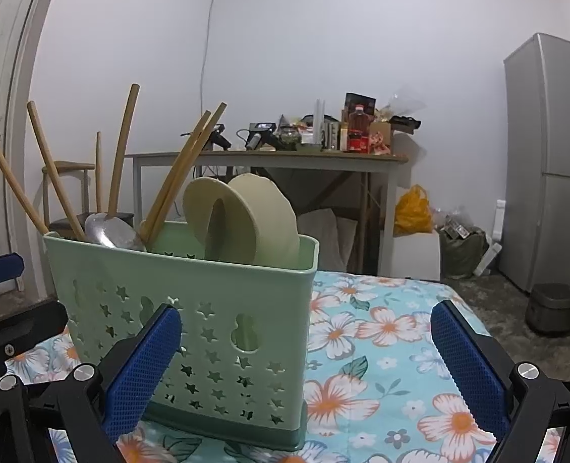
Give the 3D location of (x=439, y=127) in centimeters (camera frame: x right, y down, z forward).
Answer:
(110.7, -74.9, 194.8)

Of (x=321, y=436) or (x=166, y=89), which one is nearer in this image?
(x=321, y=436)

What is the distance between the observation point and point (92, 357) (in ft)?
0.578

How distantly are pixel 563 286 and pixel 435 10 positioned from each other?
2187mm

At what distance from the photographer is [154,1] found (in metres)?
1.696

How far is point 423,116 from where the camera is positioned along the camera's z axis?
197.2 centimetres

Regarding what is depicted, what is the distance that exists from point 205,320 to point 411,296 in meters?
0.301

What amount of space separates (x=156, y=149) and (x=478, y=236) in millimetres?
2393

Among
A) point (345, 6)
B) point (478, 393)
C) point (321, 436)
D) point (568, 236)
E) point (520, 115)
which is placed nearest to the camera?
point (478, 393)

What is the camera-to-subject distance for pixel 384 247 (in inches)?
41.22

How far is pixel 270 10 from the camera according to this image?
86.11 inches

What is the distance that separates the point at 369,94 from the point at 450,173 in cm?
83.7

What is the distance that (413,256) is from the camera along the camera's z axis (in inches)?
67.49

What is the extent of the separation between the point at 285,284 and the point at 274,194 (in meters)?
0.057

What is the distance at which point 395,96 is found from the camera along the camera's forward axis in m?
1.832

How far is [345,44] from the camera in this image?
2055mm

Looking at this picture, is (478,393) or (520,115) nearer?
(478,393)

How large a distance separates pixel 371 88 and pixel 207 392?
7.616ft

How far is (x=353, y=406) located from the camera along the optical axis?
0.668 ft

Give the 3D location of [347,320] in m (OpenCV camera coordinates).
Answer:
(0.066, 0.096, 0.320)

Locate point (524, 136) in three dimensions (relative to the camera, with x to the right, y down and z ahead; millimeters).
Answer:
(1560, -617, 1509)

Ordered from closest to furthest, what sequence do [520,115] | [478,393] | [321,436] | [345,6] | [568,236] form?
[478,393], [321,436], [568,236], [520,115], [345,6]
